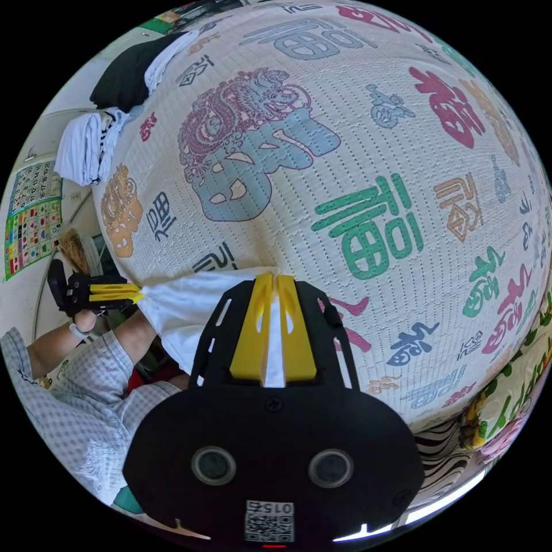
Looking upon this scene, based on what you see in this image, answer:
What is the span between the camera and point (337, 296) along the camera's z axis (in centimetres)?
16.8

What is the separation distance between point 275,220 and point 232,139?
10.6 centimetres

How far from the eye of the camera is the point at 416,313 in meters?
0.146

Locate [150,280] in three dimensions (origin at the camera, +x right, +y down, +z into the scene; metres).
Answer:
(-0.239, 0.001, 0.250)

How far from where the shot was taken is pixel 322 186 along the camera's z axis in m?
0.133

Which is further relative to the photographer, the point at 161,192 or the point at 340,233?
the point at 161,192

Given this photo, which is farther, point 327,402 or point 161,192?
point 161,192

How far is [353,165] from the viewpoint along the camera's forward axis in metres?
0.117

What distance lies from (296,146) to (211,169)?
0.319 feet

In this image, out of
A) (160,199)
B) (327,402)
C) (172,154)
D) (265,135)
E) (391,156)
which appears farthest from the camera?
(160,199)

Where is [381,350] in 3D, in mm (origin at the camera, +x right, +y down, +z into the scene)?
(140, 94, 177)

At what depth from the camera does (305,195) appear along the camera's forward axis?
0.459ft

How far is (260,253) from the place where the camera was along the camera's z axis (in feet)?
0.565

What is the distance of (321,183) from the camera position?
0.132m

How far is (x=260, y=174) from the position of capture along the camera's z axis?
14.2 cm

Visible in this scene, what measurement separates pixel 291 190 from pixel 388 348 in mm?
225

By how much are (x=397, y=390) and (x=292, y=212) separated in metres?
0.337

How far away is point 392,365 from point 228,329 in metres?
0.243

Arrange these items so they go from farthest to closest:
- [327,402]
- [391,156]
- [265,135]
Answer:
[265,135] → [391,156] → [327,402]

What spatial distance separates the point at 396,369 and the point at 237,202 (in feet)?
1.036

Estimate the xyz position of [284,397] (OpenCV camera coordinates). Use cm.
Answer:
(0.3, 3.9, 4.6)

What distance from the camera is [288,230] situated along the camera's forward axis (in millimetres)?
156

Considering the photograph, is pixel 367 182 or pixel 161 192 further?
pixel 161 192
